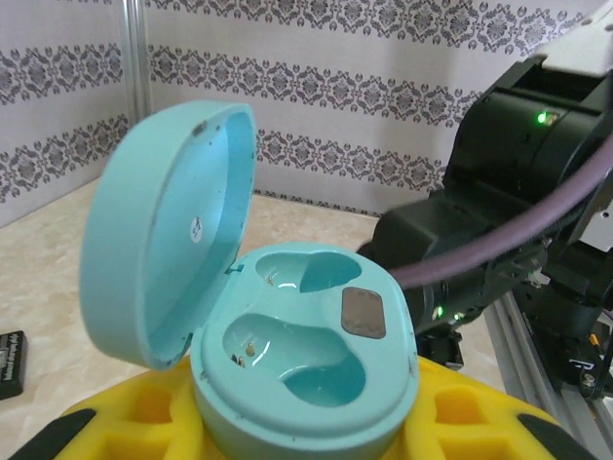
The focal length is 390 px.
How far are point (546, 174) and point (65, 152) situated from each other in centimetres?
71.8

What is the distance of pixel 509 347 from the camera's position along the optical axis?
1.548ft

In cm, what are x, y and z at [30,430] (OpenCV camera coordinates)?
(-23.1, 16.7, 31.3)

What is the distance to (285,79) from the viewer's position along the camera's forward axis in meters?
0.733

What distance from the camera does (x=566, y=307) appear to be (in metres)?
0.457

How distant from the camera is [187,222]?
0.078 meters

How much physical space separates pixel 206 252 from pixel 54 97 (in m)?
0.685

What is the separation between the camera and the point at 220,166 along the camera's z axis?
8.9 cm

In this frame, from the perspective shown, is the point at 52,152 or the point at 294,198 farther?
the point at 294,198

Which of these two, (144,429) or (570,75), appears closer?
(144,429)

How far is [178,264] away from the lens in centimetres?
7.7

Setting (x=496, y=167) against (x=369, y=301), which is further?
(x=496, y=167)

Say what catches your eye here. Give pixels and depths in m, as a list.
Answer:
- light-blue charging case (303, 365): 0.070 m

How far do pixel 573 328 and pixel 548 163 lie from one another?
36.6 cm

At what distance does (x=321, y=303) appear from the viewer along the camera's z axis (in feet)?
0.251

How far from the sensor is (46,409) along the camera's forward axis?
329 mm

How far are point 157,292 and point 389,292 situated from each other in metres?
0.047

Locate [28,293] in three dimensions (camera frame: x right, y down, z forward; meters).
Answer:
(-0.332, 0.076, 0.448)
